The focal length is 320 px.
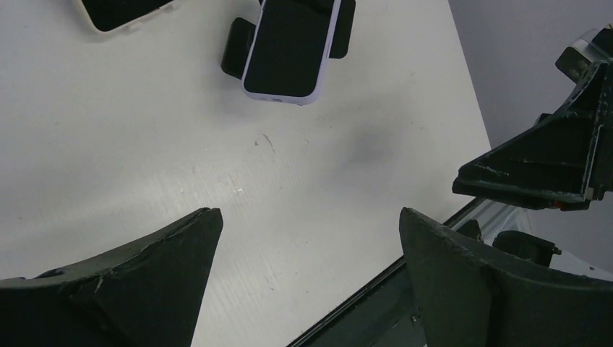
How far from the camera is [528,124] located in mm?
633

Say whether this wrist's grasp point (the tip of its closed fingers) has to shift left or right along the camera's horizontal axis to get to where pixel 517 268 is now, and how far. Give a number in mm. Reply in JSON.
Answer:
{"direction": "right", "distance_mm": 53}

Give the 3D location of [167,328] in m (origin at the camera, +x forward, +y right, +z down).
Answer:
(0.098, -0.045, 0.048)

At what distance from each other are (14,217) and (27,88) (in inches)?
4.24

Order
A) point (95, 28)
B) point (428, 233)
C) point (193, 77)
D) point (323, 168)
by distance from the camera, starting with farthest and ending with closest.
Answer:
1. point (323, 168)
2. point (193, 77)
3. point (95, 28)
4. point (428, 233)

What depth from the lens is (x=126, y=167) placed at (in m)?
0.293

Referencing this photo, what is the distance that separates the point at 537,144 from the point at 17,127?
41.6cm

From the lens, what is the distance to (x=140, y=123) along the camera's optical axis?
0.304 metres

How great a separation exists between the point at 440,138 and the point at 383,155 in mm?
149

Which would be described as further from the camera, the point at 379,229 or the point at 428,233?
the point at 379,229

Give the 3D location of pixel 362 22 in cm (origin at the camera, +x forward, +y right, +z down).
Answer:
(48.4, 8.0, -23.8)

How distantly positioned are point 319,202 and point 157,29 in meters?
0.266

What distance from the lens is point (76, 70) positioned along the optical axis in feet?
0.919

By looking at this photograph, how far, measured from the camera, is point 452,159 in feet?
1.865

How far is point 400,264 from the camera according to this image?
1.542ft

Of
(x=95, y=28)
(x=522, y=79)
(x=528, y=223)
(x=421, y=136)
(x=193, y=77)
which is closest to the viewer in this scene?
(x=95, y=28)

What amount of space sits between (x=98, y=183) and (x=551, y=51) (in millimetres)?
728

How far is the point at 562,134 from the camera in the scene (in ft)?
0.765

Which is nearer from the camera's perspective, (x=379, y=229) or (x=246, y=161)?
(x=246, y=161)

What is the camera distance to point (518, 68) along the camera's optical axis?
23.93 inches

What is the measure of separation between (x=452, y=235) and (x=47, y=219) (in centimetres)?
30.9

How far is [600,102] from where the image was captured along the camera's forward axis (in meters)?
0.222

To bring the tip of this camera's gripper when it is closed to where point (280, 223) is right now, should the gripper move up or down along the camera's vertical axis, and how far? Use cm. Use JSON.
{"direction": "down", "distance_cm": 3.6}

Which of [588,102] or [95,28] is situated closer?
[588,102]

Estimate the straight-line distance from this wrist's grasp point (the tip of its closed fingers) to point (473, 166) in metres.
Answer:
0.173

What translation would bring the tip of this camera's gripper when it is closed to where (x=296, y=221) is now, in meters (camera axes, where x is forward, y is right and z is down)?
(0.235, -0.016, 0.036)

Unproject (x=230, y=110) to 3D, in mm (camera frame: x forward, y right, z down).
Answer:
(355, -91, -75)
